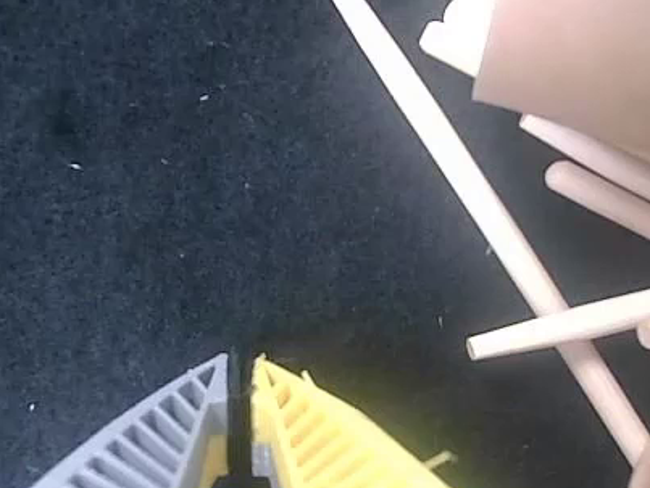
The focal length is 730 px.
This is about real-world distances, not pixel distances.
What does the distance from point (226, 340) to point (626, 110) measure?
7.6 cm

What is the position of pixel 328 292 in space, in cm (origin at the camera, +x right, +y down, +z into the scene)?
(0.1, 0.9, 13.4)

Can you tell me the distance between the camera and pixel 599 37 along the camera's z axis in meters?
0.094

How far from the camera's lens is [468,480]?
0.133 m

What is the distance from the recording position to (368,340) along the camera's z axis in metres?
0.134

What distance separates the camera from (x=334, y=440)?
0.106m

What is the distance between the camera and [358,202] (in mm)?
136

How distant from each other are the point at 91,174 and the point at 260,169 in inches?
1.21

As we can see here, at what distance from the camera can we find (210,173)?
0.135 meters

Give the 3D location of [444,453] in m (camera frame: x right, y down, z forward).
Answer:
(0.022, 0.038, 0.133)

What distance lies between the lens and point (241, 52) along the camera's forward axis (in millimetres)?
137

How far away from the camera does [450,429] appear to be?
0.438 feet

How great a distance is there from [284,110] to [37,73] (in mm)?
45

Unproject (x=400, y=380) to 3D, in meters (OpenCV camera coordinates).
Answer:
(0.014, 0.025, 0.134)

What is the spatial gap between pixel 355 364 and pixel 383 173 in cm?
3.6

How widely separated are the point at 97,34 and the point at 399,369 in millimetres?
83

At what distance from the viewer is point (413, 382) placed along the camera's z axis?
0.440ft

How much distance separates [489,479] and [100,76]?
0.336 ft
